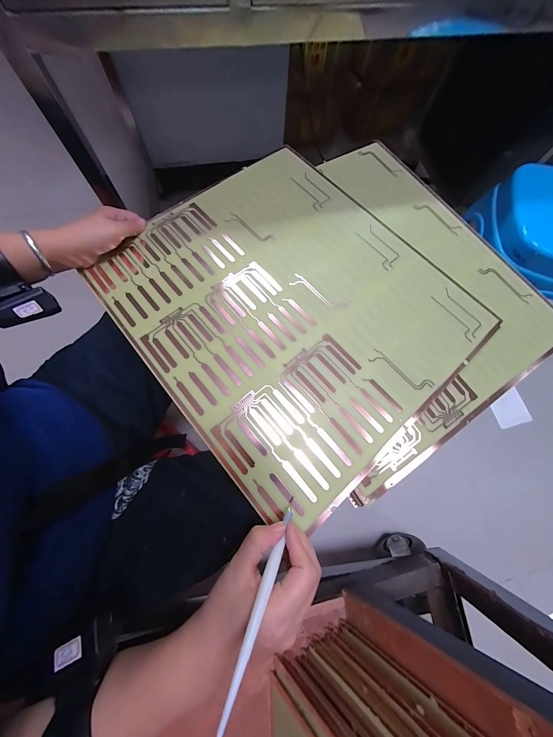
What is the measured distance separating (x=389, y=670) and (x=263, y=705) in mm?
195

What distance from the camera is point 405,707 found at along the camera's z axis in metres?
0.26

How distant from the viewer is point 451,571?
1.452ft

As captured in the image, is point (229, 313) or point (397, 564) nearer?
point (229, 313)

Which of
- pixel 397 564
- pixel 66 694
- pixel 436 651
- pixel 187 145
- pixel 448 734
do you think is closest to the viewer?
pixel 66 694

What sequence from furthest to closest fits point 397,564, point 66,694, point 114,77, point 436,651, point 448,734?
1. point 114,77
2. point 397,564
3. point 436,651
4. point 448,734
5. point 66,694

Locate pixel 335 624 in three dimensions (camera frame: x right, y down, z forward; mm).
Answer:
(95, 414, 382)

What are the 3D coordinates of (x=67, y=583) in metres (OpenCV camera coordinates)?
(-0.218, 0.224, 0.245)

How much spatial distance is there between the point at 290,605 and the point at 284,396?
0.19 meters

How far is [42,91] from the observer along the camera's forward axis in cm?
33.0

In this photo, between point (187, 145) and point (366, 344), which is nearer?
point (366, 344)

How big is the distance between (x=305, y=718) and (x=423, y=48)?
1.86m

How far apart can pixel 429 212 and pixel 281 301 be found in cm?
32.4

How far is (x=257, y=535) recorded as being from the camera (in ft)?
0.70

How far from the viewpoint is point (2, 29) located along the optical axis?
0.28 metres

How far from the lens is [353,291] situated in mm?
354

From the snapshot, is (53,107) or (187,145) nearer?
(53,107)

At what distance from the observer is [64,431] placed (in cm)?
29.5

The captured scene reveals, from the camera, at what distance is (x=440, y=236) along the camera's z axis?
0.41 m

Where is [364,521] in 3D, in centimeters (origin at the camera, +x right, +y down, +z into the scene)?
(24.6, 43.1, 66.4)

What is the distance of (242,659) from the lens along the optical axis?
0.495 ft

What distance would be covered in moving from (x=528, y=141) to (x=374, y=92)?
0.75m

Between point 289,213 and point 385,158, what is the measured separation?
0.24 metres
